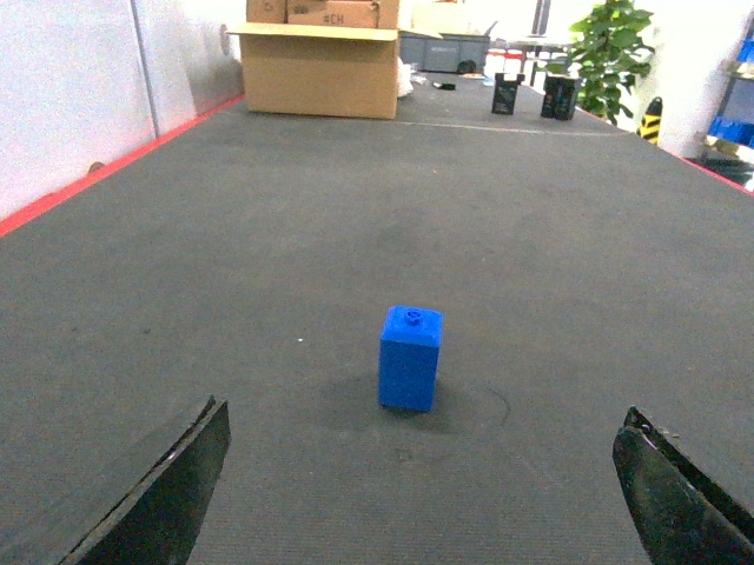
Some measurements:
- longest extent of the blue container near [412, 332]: 83 millimetres
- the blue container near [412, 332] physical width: 44 millimetres
